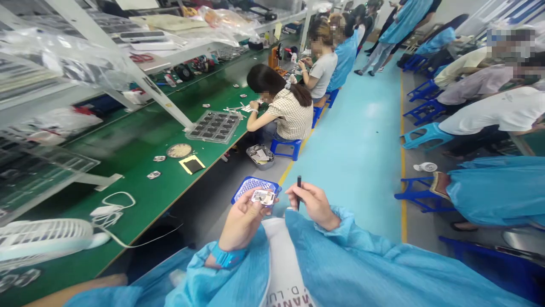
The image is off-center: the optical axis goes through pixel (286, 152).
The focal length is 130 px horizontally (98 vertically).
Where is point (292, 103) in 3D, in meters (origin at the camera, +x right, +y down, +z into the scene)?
(0.032, -0.368, 0.749)

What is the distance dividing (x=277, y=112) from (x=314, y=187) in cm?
63.0

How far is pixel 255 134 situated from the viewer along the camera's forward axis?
1441 mm

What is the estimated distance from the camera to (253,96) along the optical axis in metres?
1.052

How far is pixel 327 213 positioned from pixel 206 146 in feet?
2.551

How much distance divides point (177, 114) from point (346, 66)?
5.966ft

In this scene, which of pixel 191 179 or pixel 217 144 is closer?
pixel 191 179

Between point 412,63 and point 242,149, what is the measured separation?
15.669 ft

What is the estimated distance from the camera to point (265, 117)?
0.785 meters

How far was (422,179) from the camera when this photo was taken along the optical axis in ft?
5.215

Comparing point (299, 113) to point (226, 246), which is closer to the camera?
point (226, 246)

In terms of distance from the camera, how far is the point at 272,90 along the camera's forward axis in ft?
2.431

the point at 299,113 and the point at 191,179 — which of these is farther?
the point at 299,113

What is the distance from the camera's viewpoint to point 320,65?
1.078 meters

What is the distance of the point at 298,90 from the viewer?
757 millimetres

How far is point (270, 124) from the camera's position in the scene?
1148 mm

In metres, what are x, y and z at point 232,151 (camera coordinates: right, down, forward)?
(-0.625, -0.006, 1.531)

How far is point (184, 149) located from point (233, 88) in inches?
33.14

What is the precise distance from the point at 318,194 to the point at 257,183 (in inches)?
29.11

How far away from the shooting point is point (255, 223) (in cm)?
29.0

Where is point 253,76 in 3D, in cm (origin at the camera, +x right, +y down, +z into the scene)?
(-17.6, -53.4, 70.3)

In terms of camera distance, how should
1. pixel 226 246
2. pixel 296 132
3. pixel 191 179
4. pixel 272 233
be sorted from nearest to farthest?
1. pixel 226 246
2. pixel 272 233
3. pixel 191 179
4. pixel 296 132

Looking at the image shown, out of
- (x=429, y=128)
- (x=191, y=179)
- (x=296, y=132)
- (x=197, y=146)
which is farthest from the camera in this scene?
(x=429, y=128)
